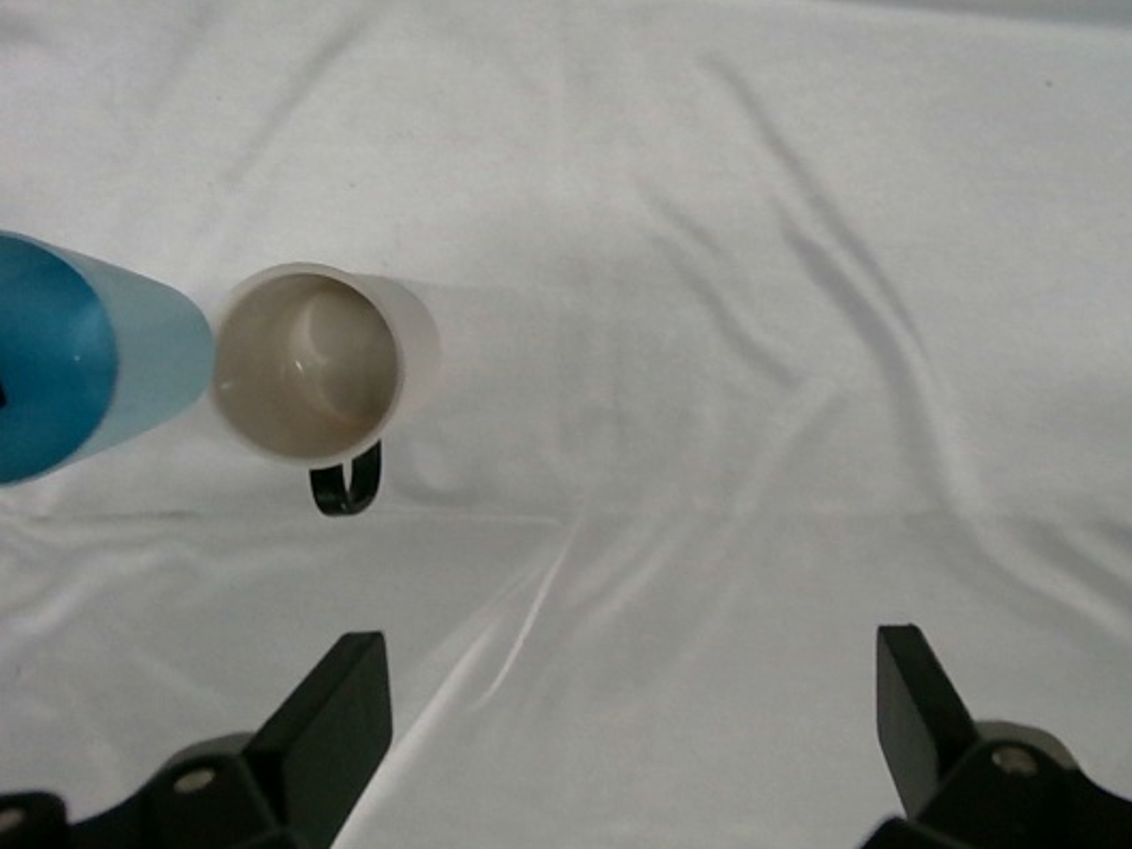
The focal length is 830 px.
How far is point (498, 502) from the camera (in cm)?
47.4
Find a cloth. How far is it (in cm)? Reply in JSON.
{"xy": [845, 258], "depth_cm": 47.4}
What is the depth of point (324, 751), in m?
0.122
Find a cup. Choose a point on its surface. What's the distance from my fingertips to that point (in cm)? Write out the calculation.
Where the fingertips would meet: at (636, 639), depth ≈ 16.4 cm
Cup: at (326, 354), depth ≈ 46.3 cm
Forward = object depth − fingertip depth = 46.3 − 16.4 = 29.9 cm
Right of the fingertips ≈ -19.3 cm
Down from the fingertips ≈ -5.0 cm
Total distance = √(forward² + right² + down²) = √(29.9² + (-19.3)² + (-5.0)²) = 35.9 cm
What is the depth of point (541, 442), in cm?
47.3
